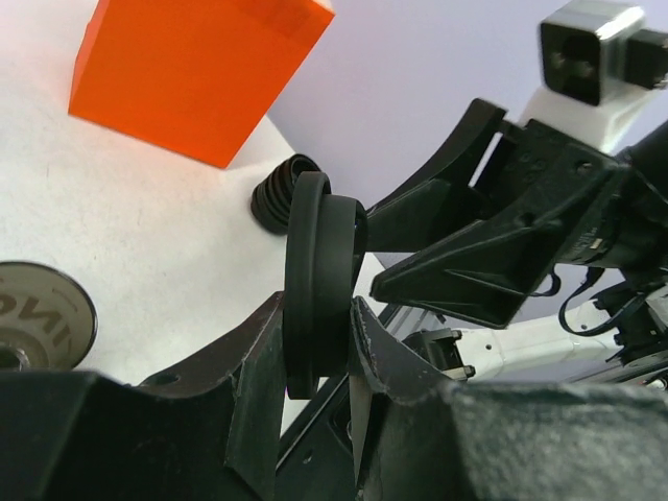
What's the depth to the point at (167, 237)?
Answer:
~19.2in
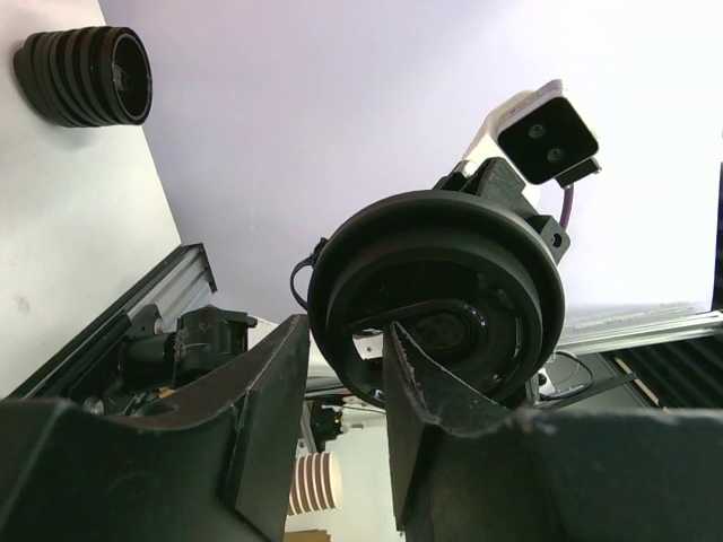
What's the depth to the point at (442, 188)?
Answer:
~9.4in
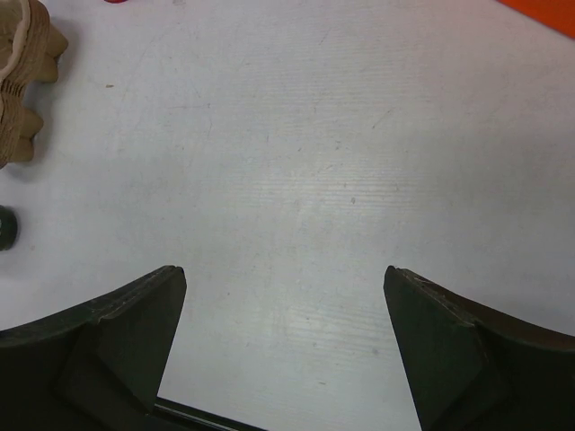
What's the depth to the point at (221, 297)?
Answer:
~14.0in
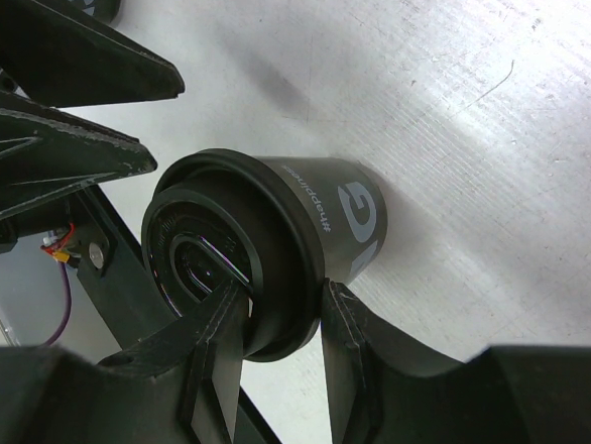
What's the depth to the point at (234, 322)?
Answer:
~4.7in
